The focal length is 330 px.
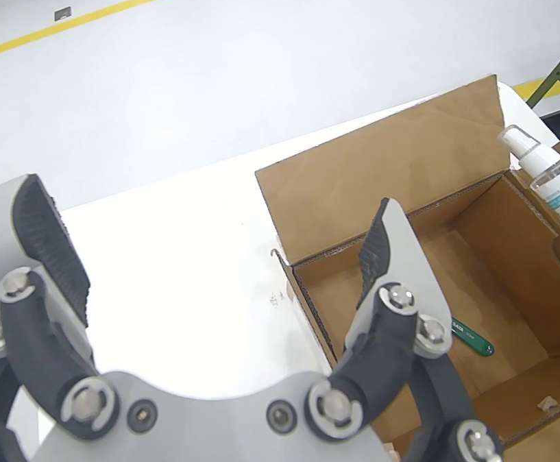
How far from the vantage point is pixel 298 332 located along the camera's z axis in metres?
0.528

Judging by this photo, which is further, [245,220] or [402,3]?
[402,3]

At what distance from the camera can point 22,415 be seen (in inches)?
39.72

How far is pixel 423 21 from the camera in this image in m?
1.676

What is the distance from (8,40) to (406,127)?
8.107 feet

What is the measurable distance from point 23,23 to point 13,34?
0.367ft

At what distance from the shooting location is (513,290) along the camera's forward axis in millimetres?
537

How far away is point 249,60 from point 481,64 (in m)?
1.083

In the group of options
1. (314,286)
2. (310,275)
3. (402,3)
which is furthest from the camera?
(402,3)

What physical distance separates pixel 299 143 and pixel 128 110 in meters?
1.170

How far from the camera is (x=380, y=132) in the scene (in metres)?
0.392

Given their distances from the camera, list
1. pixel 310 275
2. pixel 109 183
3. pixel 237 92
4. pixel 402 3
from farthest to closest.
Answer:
pixel 402 3, pixel 237 92, pixel 109 183, pixel 310 275

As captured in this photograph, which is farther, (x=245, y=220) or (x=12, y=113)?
(x=12, y=113)

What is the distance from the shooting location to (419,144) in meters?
0.411

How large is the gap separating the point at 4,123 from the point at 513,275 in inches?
80.86

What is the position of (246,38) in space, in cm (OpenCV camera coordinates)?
(-16.3, -102.7, 162.5)

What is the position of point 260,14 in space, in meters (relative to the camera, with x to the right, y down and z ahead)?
(-0.088, -1.215, 1.699)

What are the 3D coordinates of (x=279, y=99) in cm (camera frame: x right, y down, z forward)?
(0.4, -60.4, 147.5)

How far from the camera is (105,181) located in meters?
1.298

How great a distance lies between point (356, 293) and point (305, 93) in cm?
118.8

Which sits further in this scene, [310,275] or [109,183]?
[109,183]

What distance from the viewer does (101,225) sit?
0.582 meters

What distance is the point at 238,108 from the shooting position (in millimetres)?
1451
